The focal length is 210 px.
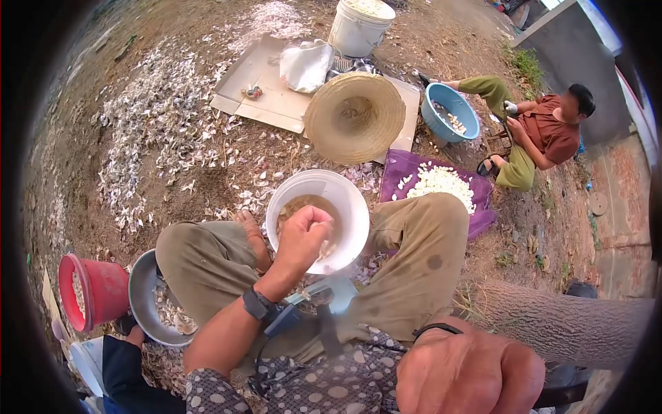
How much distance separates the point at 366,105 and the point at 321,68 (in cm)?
31.0

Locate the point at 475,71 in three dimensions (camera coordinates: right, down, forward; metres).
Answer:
(1.414, -1.508, 1.551)

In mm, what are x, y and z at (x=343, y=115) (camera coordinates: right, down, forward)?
(5, -433, 873)

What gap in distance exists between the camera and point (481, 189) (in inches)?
43.83

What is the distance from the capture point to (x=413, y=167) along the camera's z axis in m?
0.98

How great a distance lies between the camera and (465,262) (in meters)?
1.00

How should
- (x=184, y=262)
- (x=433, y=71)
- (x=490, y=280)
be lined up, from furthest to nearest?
(x=433, y=71)
(x=490, y=280)
(x=184, y=262)

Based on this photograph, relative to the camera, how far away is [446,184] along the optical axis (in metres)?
1.01

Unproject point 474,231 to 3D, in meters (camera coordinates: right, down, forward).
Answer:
(0.706, 0.101, 0.981)

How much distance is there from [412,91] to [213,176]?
1.13m

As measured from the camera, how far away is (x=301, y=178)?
547 mm

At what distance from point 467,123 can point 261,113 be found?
1.14 meters

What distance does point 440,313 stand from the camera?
1.225 feet

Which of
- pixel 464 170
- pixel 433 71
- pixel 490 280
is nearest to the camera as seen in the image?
pixel 490 280

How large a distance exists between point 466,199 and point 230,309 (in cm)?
117.8

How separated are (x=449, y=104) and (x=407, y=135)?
457mm

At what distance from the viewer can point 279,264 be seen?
11.68 inches

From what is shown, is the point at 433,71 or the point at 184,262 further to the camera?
the point at 433,71

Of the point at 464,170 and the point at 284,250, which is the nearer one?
the point at 284,250

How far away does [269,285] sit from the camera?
0.28 metres

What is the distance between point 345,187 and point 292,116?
0.53 m

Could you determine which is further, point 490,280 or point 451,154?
point 451,154

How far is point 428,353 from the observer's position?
10.1cm
